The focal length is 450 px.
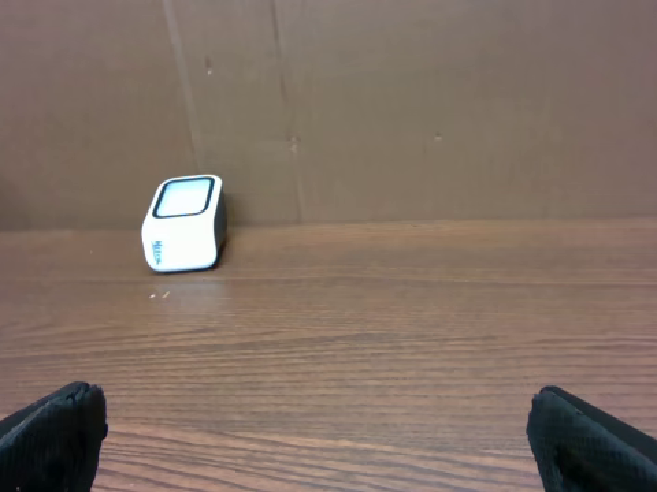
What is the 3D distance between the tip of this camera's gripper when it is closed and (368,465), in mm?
221

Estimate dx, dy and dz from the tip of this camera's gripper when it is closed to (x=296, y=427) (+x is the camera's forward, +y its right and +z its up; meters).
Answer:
(0.224, -0.021, -0.096)

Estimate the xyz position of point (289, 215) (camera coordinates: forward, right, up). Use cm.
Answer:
(65.6, -5.8, 4.6)

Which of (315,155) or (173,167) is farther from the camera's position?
(173,167)

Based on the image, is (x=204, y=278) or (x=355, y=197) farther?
(x=355, y=197)

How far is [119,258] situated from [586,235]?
0.601 metres

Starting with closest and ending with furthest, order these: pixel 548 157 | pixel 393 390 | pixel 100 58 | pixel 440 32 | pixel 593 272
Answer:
pixel 393 390
pixel 593 272
pixel 440 32
pixel 548 157
pixel 100 58

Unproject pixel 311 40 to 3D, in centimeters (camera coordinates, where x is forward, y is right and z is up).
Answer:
(54.2, -2.1, 25.3)

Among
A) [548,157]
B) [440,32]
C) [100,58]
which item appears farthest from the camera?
[100,58]

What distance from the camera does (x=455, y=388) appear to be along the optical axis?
0.338 metres

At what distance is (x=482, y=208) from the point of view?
0.598m

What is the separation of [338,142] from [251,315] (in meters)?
0.269

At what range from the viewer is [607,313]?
1.311ft

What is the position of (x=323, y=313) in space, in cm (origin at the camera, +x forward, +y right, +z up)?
(44.3, -0.5, -6.7)

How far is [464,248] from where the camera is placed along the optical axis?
0.536 m

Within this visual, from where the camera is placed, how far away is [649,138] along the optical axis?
0.522 metres

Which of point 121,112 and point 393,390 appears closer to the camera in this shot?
point 393,390

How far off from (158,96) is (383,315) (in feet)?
1.444

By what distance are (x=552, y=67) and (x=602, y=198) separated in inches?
7.03

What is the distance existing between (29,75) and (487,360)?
71.8 cm

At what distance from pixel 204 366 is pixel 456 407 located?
211mm

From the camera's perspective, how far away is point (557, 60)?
0.504 m

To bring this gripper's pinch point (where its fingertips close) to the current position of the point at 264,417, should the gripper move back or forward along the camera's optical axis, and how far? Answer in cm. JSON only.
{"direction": "forward", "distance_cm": 23.4}

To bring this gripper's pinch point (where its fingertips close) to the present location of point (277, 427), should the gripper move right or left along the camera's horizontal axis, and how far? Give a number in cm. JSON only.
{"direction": "left", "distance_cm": 3.5}

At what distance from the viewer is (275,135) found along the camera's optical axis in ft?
1.988

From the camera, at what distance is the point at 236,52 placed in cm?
56.5

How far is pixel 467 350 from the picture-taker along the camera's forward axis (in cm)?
37.4
